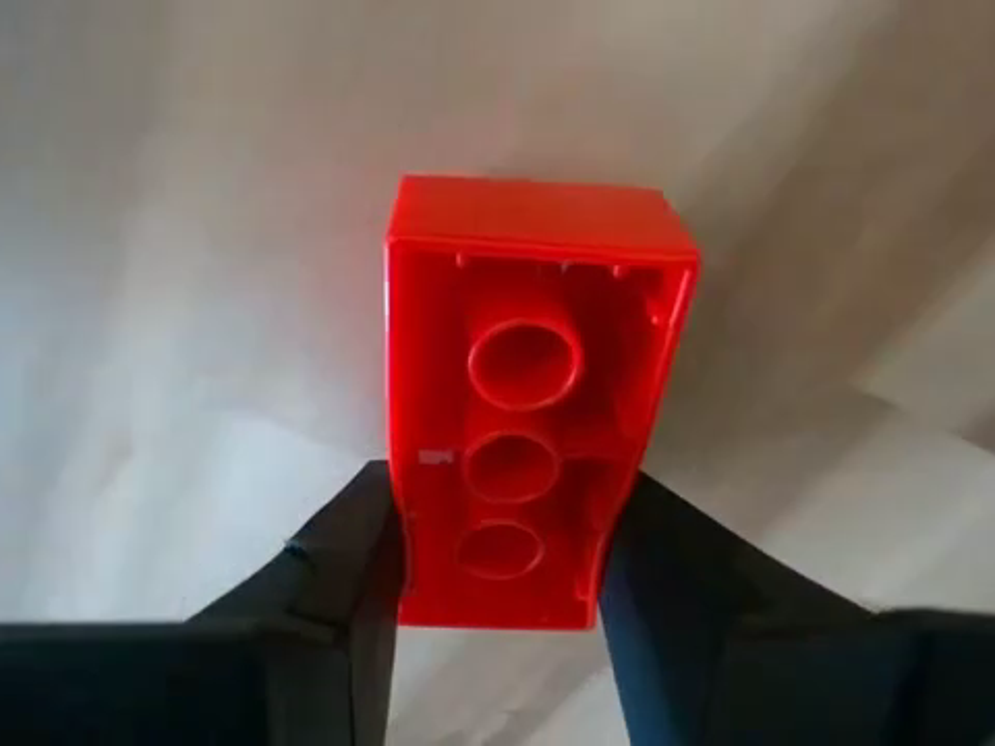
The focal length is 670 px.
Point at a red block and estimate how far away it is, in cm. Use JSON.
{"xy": [539, 270], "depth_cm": 7.5}
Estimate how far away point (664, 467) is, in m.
0.118
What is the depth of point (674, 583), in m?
0.073
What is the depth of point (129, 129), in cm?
8.3
